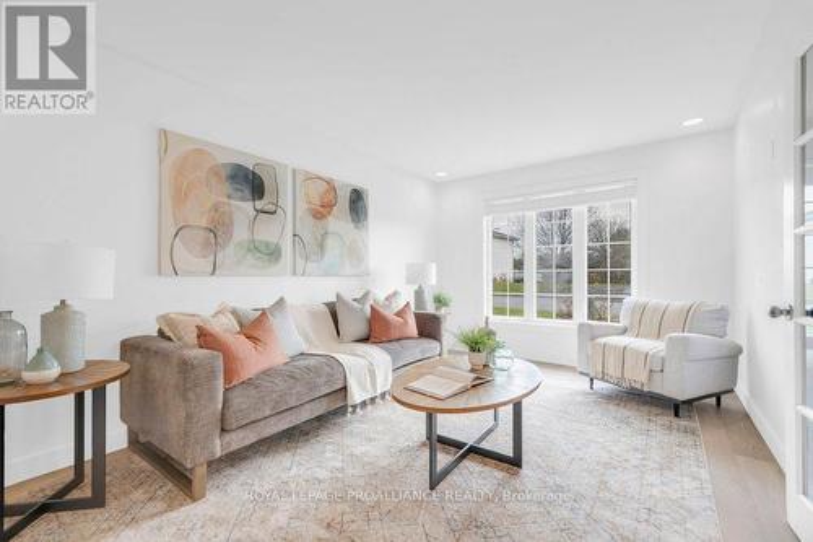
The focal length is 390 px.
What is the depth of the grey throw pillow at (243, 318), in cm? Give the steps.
Endpoints: (229, 308), (260, 312)
True size: about 21.4 cm
Size in the image = sqrt((260 - 229)^2 + (312 - 308)^2) = 31 px
Depth = focal length * true size / size in the image = 390 * 21.4 / 31 = 269.2 cm
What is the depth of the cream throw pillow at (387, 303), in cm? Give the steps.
Endpoints: (372, 304), (403, 291)
True size: about 32.9 cm
Size in the image = sqrt((403 - 372)^2 + (304 - 291)^2) = 34 px
Depth = focal length * true size / size in the image = 390 * 32.9 / 34 = 377.4 cm
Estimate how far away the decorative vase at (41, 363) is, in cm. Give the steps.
Endpoints: (50, 352), (26, 383)
True size: about 16.8 cm
Size in the image = sqrt((50 - 26)^2 + (383 - 352)^2) = 39 px
Depth = focal length * true size / size in the image = 390 * 16.8 / 39 = 168.0 cm
